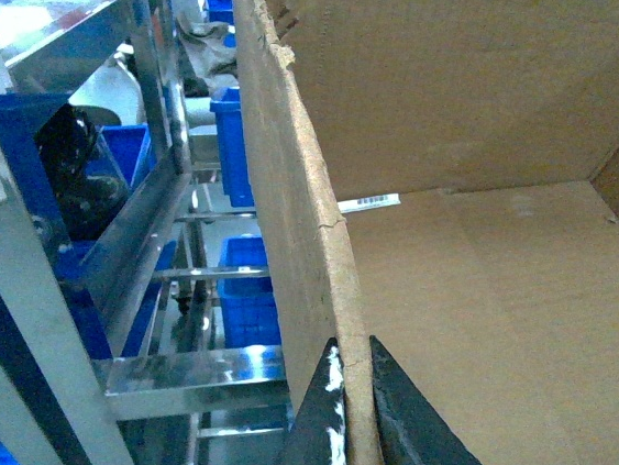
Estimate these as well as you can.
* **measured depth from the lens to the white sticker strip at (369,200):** 35.9 cm
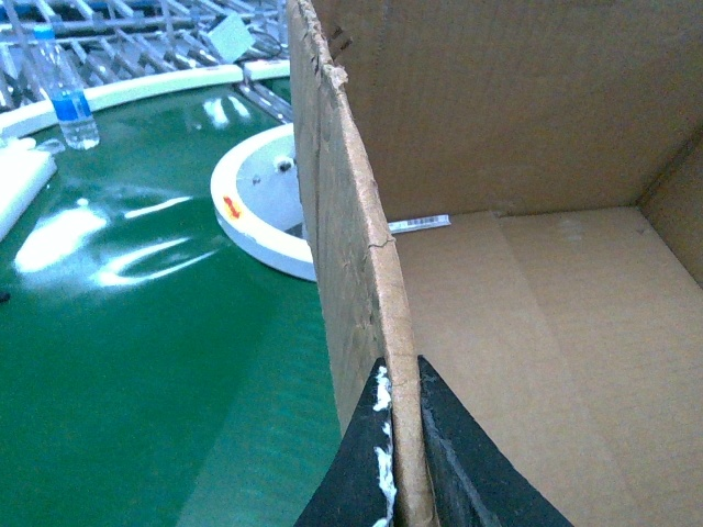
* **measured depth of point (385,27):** 23.0 cm
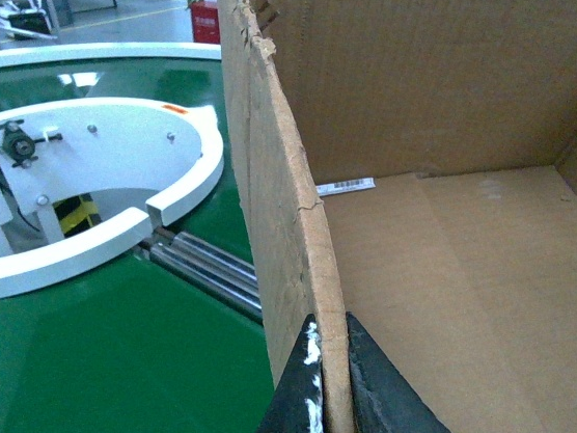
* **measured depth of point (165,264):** 54.4 cm
